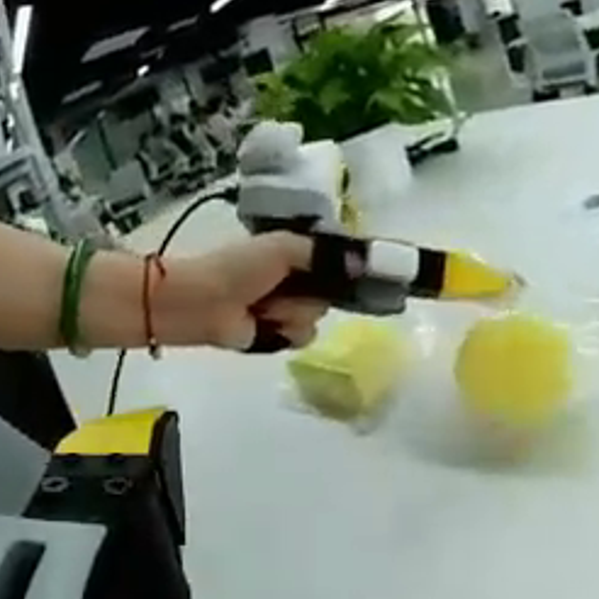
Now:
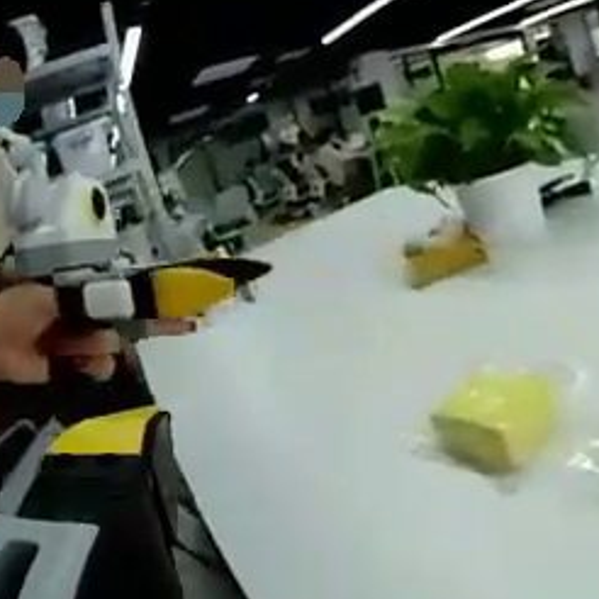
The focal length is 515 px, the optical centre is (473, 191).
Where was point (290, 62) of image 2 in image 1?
[180, 31]
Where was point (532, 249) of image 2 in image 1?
[396, 206]
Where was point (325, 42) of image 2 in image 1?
[213, 10]
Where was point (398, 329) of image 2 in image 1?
hidden
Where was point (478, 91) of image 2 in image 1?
[340, 54]
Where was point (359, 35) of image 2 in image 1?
[246, 1]
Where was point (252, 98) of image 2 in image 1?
[142, 71]
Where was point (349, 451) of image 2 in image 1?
[224, 406]
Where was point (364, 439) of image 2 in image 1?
[237, 394]
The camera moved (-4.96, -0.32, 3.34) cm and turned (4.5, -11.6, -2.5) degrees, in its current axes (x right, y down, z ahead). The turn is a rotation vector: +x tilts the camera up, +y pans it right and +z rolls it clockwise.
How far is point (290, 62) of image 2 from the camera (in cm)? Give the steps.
Match in image 1: (180, 31)
Lens distortion: too large to triangulate
Depth ~ 549.8 cm
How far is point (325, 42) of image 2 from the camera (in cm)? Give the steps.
Match in image 1: (213, 10)
Lens distortion: too large to triangulate
Depth ~ 539.1 cm
